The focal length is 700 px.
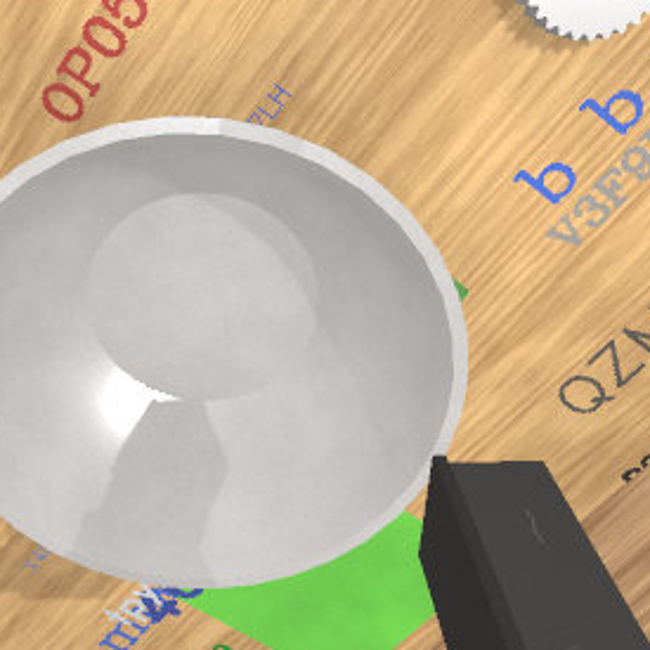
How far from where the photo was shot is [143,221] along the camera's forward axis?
0.538ft

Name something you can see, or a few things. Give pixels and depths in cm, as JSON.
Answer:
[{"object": "bowl", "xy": [192, 353], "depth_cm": 18.4}]

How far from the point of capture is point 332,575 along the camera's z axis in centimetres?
23.2

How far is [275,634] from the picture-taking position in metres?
0.243

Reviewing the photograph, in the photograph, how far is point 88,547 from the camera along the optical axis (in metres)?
0.164

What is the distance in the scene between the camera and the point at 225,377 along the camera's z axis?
188 mm
